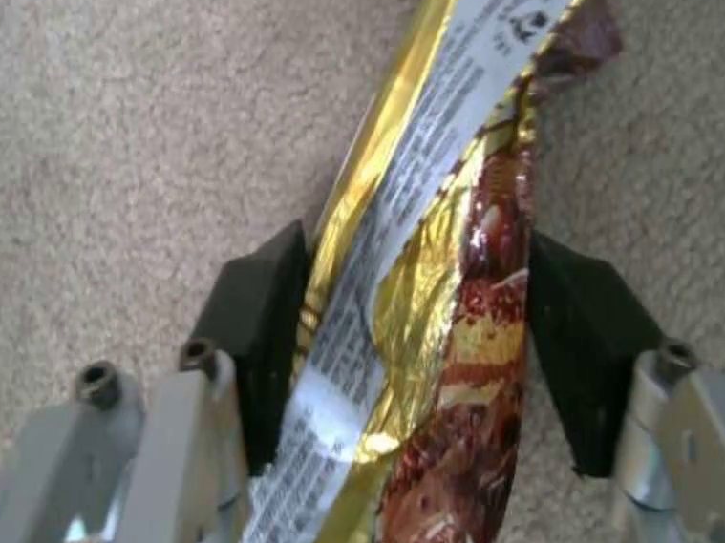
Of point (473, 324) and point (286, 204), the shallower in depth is point (473, 324).
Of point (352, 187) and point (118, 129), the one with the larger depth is point (118, 129).
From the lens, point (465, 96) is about 0.101 meters away.
